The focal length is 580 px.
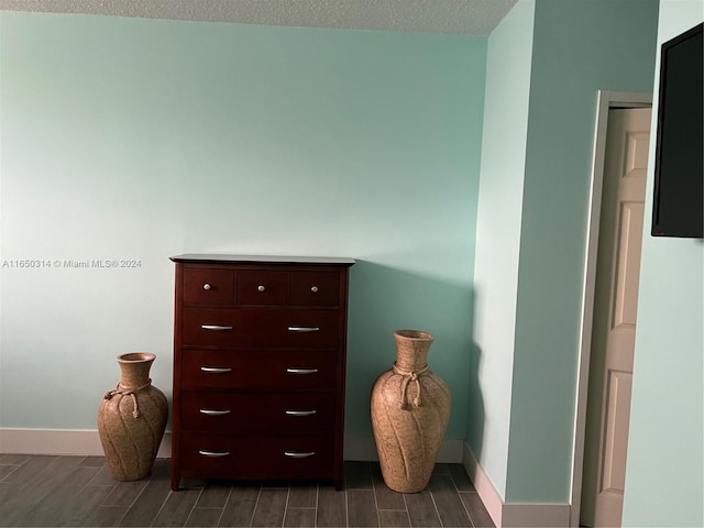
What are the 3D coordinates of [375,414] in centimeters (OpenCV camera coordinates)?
(12, 79, 304)

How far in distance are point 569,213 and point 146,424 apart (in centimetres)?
234

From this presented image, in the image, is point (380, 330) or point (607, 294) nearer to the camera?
point (607, 294)

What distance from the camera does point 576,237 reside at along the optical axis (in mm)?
2607

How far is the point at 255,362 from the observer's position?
116 inches

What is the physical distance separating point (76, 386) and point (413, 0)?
278 centimetres

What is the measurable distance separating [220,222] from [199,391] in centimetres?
95

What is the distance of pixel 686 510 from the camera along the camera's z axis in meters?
1.42

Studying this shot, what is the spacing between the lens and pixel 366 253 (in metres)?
3.34

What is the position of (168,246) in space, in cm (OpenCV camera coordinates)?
(-104, -10, 330)

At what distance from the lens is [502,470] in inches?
107

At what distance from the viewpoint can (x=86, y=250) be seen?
3.28 metres

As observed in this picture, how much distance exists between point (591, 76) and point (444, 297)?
141 centimetres

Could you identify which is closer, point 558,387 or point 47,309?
point 558,387

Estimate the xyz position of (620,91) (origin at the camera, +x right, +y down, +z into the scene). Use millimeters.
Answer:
(1184, -758, 2551)

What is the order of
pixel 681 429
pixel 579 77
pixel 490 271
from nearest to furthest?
pixel 681 429 → pixel 579 77 → pixel 490 271

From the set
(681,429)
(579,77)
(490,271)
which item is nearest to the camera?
(681,429)

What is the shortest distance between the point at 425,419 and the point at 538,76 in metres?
1.72

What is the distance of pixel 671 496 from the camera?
148cm

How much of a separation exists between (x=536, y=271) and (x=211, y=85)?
6.63 ft

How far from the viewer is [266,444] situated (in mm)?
2973

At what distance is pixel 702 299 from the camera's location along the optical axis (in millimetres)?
1378

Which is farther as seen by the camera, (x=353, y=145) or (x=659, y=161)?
(x=353, y=145)
